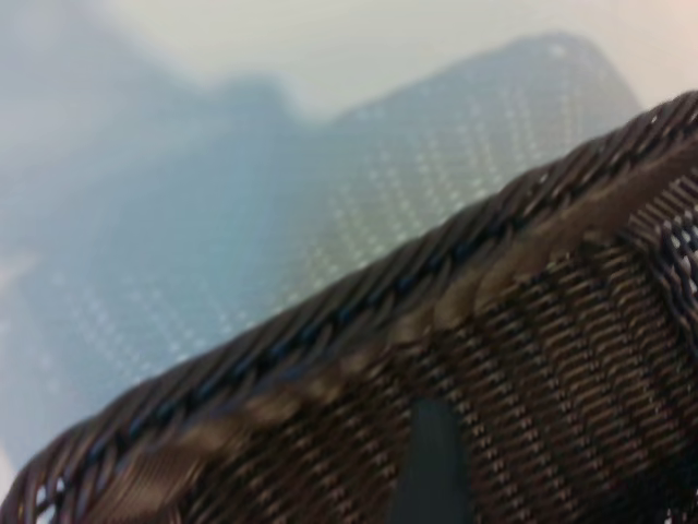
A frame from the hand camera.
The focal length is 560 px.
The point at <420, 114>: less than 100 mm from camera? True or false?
False.

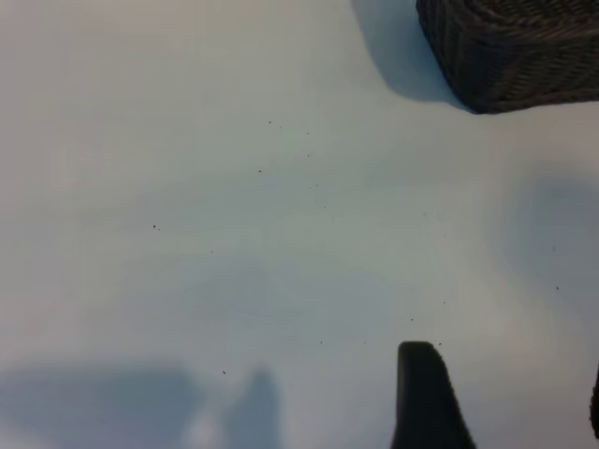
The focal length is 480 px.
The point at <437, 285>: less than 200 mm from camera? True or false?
False.

